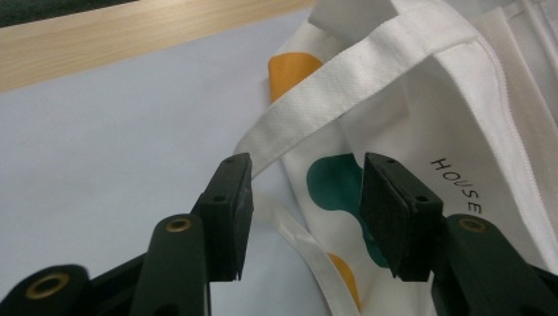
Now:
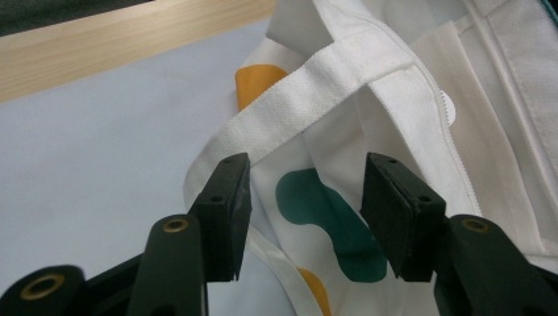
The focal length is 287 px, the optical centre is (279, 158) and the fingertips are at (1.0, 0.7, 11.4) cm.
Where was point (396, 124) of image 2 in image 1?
[462, 93]
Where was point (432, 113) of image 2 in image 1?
[494, 87]
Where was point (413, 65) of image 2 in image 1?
[475, 40]
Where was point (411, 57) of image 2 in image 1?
[473, 32]
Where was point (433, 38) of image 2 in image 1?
[479, 25]
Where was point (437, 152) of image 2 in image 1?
[499, 123]
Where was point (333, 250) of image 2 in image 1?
[362, 237]
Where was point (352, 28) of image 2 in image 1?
[414, 3]
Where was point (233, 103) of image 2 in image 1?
[265, 91]
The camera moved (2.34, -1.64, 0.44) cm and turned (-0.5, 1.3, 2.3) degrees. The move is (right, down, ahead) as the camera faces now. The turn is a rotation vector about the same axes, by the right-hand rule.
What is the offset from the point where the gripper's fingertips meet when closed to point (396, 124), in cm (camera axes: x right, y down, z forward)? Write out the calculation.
Same point in image 1: (462, 93)
Lens distortion: small
Corrected for the turn = (462, 93) rotated by (0.5, -1.3, -2.3) degrees = (451, 84)
Disparity in x = 451 - 396 = 55 px
Pixels from centre = 451 - 279 = 172 px
Depth = (focal length * move right - pixels from centre * move ahead) / disparity = (287 * 2.34 - 172 * 0.44) / 55 = (671.58 - 75.68) / 55 = 595.9 / 55 = 10.8 cm
Right of the camera = (x - centre x) * depth / focal length = (396 - 279) * 10.8 / 287 = 4.4 cm
Down from the camera = (y - centre y) * depth / focal length = (124 - 158) * 10.8 / 287 = -1.3 cm
Offset = (right, down, depth) - fingertips = (4.4, -1.3, 10.8) - (1.0, 0.7, 11.4) = (3.4, -2.0, -0.6) cm
Would the fingertips close on that exact spot? no
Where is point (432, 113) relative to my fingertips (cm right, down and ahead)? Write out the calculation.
Same point in image 1: (494, 87)
Lens distortion: small
Corrected for the turn = (494, 87) rotated by (0.5, -1.3, -2.3) degrees = (481, 77)
Disparity in x = 481 - 432 = 49 px
Pixels from centre = 481 - 279 = 202 px
Depth = (focal length * move right - pixels from centre * move ahead) / disparity = (287 * 2.34 - 202 * 0.44) / 49 = (671.58 - 88.88) / 49 = 582.7 / 49 = 11.9 cm
Right of the camera = (x - centre x) * depth / focal length = (432 - 279) * 11.9 / 287 = 6.3 cm
Down from the camera = (y - centre y) * depth / focal length = (113 - 158) * 11.9 / 287 = -1.9 cm
Offset = (right, down, depth) - fingertips = (6.3, -1.9, 11.9) - (1.0, 0.7, 11.4) = (5.3, -2.6, 0.5) cm
Would the fingertips close on that exact spot? no
